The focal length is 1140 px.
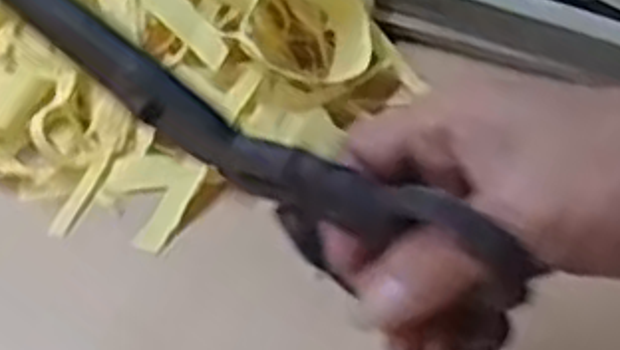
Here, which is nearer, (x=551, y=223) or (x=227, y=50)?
(x=551, y=223)

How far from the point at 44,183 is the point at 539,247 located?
22.2 cm

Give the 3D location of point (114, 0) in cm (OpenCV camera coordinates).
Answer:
(-7.8, -7.0, 45.5)

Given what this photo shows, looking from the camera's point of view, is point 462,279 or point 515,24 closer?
point 462,279

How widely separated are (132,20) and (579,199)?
23.3 cm

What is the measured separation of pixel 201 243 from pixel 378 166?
4.23 inches

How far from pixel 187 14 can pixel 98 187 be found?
78 mm

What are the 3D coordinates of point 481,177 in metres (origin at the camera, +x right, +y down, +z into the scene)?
(0.046, 0.001, 0.306)

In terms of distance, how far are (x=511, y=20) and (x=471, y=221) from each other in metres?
0.22

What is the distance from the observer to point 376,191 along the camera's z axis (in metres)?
0.31

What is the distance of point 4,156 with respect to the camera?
1.454 ft

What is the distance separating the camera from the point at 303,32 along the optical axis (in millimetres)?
491

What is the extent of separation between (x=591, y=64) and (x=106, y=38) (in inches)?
9.14

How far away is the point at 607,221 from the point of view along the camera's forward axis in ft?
0.92

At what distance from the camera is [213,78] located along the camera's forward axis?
0.46 metres

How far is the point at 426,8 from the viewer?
0.50m

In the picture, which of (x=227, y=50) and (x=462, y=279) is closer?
(x=462, y=279)

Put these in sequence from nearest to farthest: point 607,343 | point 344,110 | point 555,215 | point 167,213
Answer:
point 555,215 < point 607,343 < point 167,213 < point 344,110

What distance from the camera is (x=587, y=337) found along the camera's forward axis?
0.36 metres

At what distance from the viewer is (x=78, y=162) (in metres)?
0.44

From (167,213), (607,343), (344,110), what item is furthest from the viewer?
(344,110)

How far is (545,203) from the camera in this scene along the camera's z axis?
281 mm

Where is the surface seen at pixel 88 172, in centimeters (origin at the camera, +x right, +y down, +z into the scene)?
(-8.5, -0.1, 43.8)
